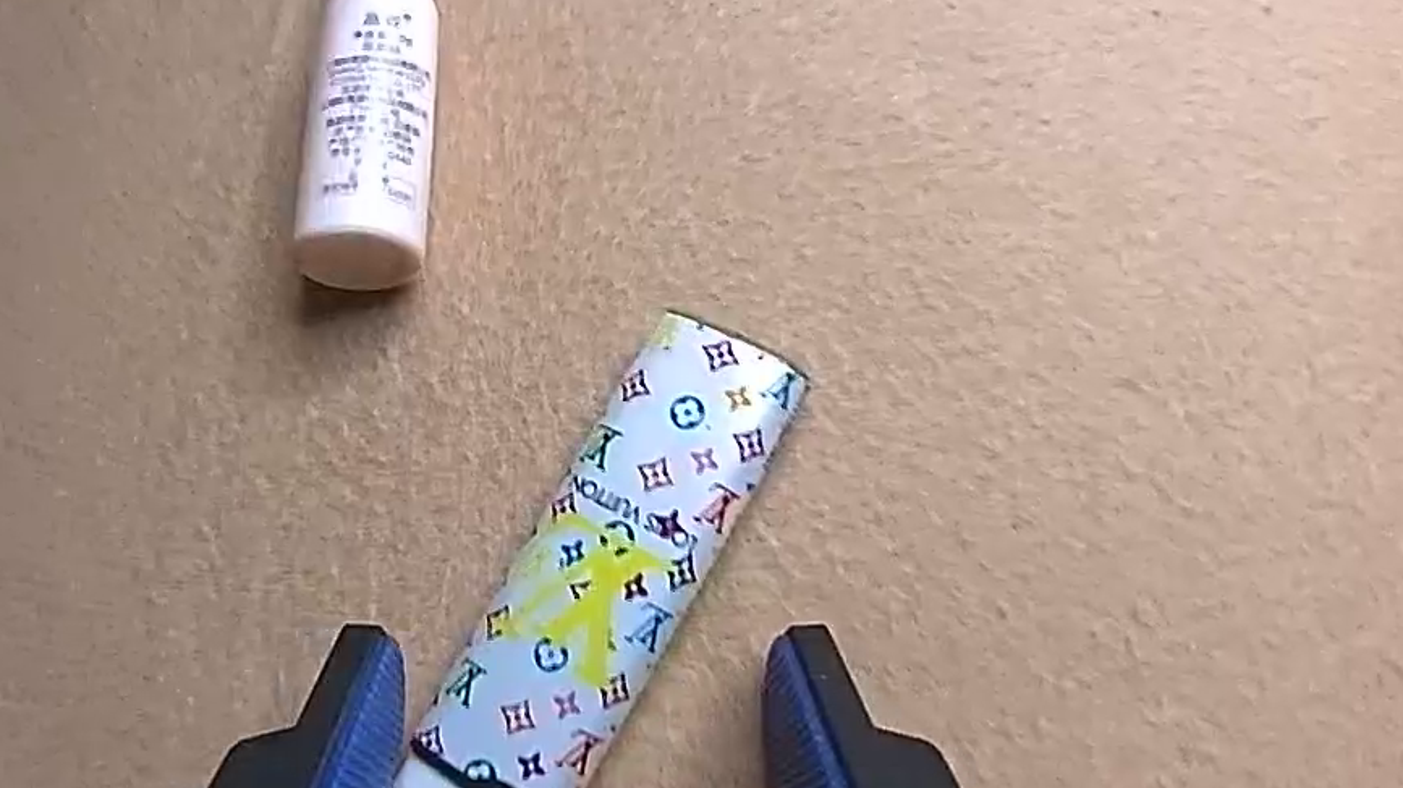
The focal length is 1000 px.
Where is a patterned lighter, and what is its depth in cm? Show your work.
Pixel: (552, 670)
Opposite edges: (510, 567), (663, 652)
Span in pixels = √((663 − 510)² + (652 − 567)²) = 175 px
True span ≈ 2.2 cm
Distance from the camera = focal length × true span ÷ span in pixels = 1000 × 2.2 ÷ 175 = 12.6 cm
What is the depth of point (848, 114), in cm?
14.7
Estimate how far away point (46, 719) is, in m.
0.15
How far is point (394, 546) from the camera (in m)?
0.14
